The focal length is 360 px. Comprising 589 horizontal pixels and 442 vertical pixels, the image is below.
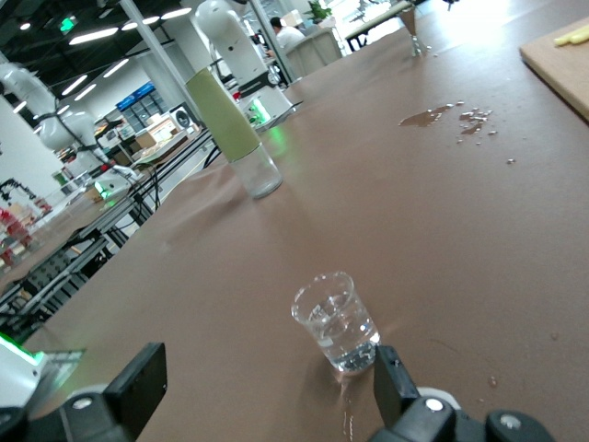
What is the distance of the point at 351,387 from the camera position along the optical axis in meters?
0.251

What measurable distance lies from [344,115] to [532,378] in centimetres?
72.1

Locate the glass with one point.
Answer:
(335, 322)

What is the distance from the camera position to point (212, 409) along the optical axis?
0.976 ft

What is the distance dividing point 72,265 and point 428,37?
1500mm

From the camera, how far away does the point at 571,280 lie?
0.236 meters

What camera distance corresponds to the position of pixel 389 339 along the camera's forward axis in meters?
0.268

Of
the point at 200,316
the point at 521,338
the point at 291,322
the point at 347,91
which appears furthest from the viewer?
the point at 347,91

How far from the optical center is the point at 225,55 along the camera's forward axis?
3.535 feet

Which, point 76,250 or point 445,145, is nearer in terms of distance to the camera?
point 445,145

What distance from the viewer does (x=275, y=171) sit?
0.663 metres

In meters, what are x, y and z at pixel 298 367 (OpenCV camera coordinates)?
(0.001, 0.118, 0.289)

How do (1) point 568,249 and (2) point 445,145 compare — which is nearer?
(1) point 568,249

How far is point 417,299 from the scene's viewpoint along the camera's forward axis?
11.27 inches

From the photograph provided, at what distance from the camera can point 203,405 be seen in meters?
0.305

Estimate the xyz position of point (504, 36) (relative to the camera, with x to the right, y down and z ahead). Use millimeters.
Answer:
(430, -385, 729)

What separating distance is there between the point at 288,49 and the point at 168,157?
4.247 feet

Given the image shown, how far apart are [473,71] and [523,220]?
471mm
